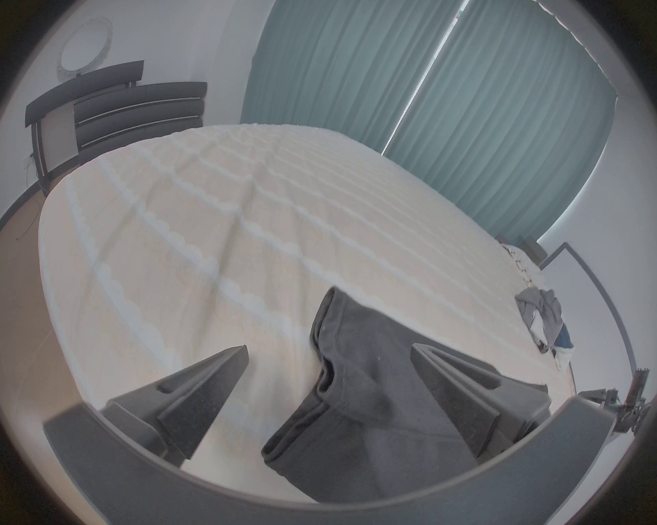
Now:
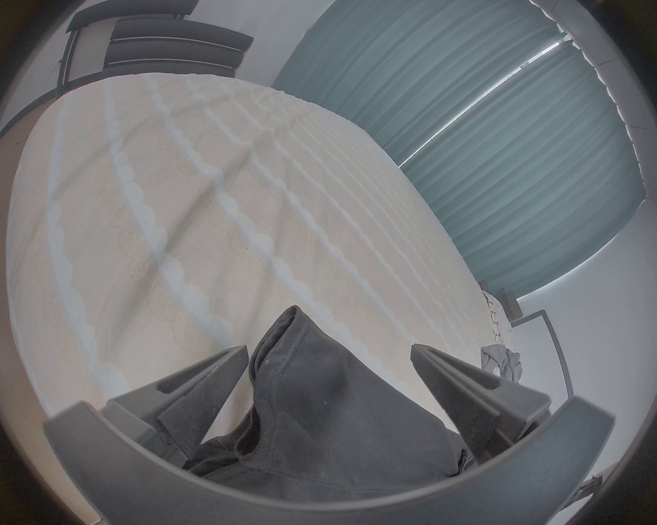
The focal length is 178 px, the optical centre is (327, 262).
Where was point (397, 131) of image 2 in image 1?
[369, 121]
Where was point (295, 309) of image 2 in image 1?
[332, 289]
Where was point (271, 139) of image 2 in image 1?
[264, 168]
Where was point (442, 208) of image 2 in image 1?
[436, 178]
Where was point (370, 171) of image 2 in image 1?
[357, 166]
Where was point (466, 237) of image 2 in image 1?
[468, 197]
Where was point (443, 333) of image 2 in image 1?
[470, 288]
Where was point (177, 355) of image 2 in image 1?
[251, 348]
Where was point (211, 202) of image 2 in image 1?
[240, 230]
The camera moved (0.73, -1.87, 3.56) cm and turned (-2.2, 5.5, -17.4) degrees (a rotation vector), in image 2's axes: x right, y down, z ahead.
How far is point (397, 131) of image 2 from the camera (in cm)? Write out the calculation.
Match in image 1: (369, 121)
Lens distortion: too large to triangulate
Depth by eye ~ 119.4 cm
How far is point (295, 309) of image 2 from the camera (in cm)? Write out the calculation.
Match in image 1: (332, 289)
Lens distortion: small
Without the rotation = (332, 289) rotated by (2.2, -5.5, 17.4) degrees = (308, 280)
Shift in y = 280 - 309 = -29 px
Pixels from centre = 280 - 262 = 18 px
Depth = (focal length * move down - pixels from centre * move ahead) / shift = (178 * (-1.87) - 18 * 3.56) / (-29) = (-332.86 - 64.08) / (-29) = -396.94 / (-29) = 13.7 cm
